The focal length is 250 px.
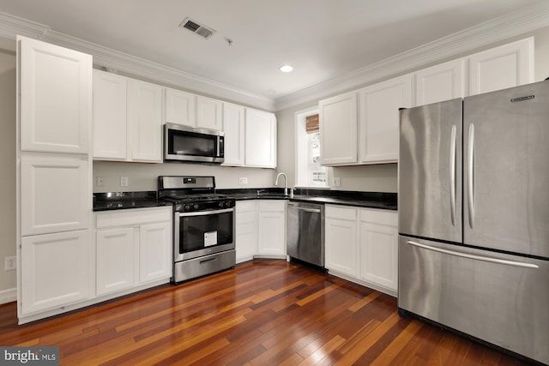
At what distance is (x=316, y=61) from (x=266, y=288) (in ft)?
9.17

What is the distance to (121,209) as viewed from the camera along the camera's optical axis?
8.12 feet

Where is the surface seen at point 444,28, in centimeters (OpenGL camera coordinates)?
(168, 152, -248)

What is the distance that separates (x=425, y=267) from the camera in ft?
6.82

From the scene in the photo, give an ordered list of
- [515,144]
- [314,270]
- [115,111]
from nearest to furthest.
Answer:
[515,144] < [115,111] < [314,270]

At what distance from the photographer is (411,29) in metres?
2.50

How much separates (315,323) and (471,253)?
4.30ft

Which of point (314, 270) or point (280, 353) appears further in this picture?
point (314, 270)

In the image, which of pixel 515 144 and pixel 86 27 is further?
pixel 86 27

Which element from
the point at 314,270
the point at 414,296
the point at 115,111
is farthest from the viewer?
the point at 314,270

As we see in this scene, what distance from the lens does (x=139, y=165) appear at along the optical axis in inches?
126

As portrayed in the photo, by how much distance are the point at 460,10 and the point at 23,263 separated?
13.9 feet

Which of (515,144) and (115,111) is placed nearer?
(515,144)

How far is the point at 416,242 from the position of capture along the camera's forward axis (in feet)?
7.00

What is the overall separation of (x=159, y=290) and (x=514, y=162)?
3.29m

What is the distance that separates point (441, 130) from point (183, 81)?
3219mm

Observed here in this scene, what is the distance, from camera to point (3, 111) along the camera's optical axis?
2.41 meters

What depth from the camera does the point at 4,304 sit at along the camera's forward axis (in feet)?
7.73

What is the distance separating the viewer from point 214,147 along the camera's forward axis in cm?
358

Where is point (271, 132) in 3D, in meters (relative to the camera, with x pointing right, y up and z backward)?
(-0.05, 0.87, -4.35)

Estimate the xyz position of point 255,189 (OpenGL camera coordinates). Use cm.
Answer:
(-34, -12, -445)

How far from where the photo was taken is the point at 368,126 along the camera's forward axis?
298 centimetres

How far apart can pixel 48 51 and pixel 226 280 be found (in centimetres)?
277
